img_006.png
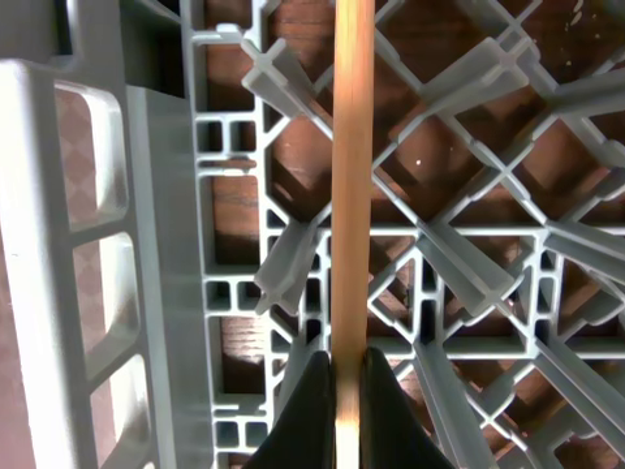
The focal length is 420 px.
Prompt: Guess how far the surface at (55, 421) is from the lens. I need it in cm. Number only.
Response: 10.5

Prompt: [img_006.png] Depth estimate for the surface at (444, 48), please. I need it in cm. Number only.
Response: 17.0

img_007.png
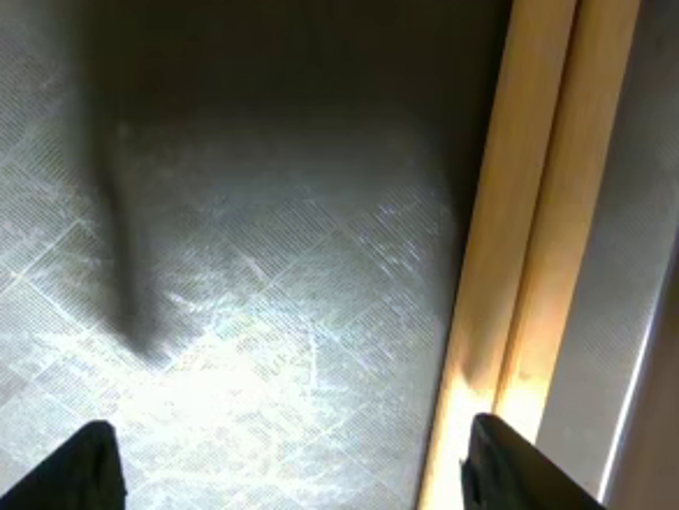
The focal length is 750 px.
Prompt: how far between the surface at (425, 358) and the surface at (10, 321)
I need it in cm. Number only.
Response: 6.1

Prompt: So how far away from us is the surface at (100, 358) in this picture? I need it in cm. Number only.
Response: 11.0

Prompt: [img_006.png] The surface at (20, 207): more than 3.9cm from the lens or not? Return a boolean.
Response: True

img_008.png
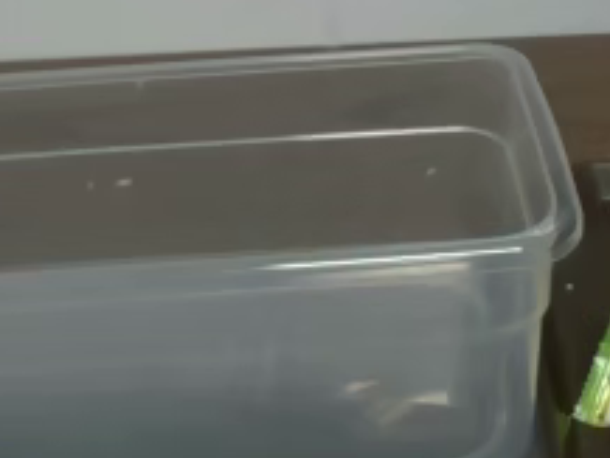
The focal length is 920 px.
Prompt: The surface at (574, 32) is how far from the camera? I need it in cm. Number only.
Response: 58.8

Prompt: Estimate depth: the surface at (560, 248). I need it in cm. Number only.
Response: 23.6

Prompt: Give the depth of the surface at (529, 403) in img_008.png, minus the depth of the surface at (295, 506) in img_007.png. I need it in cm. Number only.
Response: 15.5

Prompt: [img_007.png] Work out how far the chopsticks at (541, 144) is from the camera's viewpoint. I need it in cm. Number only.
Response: 9.8

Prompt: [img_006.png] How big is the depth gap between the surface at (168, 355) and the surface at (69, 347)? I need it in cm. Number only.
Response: 4.7

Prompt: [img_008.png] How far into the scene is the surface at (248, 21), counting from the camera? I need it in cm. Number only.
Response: 60.6

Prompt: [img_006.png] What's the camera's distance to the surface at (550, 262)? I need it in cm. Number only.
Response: 17.2

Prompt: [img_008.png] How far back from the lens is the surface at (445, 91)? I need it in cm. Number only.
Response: 34.2

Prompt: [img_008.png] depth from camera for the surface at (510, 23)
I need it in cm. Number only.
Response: 58.9

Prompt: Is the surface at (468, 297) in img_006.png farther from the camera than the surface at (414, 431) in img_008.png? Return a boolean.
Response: False

